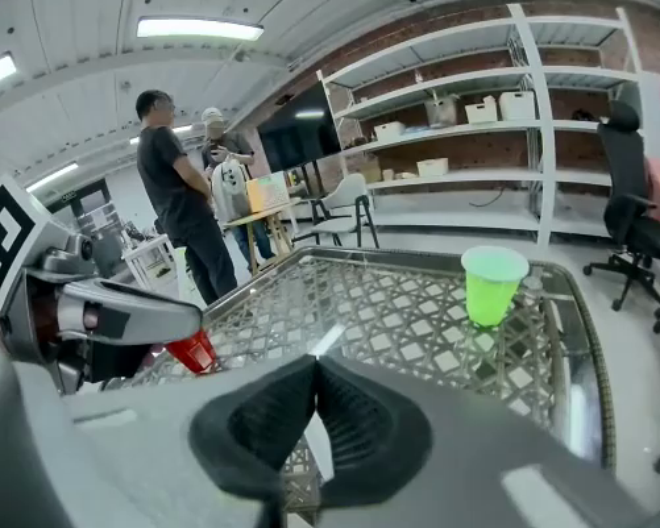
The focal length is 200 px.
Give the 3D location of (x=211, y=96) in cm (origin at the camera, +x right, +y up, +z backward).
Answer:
(-214.1, 308.1, -258.7)

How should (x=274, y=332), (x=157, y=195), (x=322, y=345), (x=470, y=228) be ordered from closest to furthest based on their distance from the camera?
(x=322, y=345), (x=274, y=332), (x=157, y=195), (x=470, y=228)

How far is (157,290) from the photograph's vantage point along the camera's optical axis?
8.229 feet

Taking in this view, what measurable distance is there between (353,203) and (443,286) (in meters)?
1.513

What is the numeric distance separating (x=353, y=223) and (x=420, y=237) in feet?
2.978

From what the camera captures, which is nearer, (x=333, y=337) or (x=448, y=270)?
(x=333, y=337)

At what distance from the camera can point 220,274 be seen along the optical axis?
42.36 inches

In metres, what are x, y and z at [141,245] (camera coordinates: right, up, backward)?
(-2.323, 0.211, -1.851)

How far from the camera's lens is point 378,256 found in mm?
444

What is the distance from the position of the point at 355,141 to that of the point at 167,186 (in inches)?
73.13

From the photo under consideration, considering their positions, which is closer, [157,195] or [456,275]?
[456,275]

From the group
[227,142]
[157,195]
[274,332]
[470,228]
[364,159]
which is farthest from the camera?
[364,159]

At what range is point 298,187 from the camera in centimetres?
307.3

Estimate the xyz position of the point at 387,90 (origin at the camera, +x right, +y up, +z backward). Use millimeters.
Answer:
(737, 2097, -1889)

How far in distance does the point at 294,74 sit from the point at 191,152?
3471mm

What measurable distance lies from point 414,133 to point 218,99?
3725mm

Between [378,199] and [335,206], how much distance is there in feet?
4.012

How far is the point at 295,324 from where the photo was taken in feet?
1.045

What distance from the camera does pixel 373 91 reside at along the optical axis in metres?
1.990

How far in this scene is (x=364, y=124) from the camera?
2.276 meters

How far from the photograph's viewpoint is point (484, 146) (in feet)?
5.382

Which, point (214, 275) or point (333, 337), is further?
point (214, 275)

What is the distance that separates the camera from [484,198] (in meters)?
1.896
